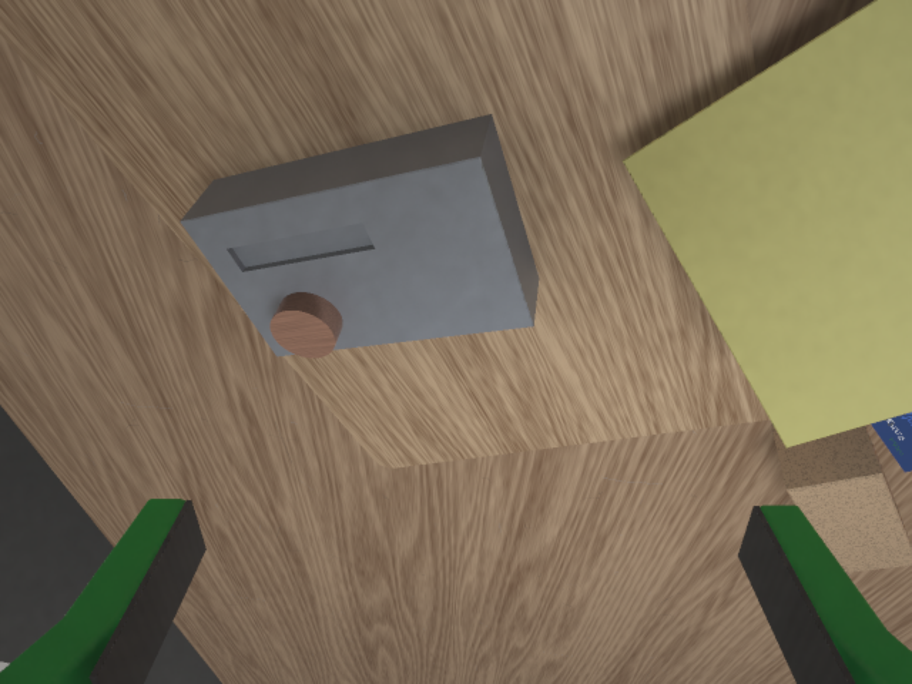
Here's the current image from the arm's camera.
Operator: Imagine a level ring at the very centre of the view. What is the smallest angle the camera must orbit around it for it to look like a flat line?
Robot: 44°.
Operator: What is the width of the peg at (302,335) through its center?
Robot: 27 mm.
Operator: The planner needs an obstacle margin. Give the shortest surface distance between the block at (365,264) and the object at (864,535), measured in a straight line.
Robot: 144 mm.
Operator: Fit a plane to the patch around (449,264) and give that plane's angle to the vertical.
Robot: 90°.
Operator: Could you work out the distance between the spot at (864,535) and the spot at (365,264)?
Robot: 265 mm.
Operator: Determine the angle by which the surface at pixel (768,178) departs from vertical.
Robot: 62°.
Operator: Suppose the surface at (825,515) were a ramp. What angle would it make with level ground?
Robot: 0°.
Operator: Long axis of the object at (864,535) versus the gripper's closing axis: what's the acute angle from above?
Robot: 56°.
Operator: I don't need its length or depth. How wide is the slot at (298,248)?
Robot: 12 mm.
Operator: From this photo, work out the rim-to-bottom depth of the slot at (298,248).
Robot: 3 mm.
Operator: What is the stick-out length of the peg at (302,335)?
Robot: 11 mm.
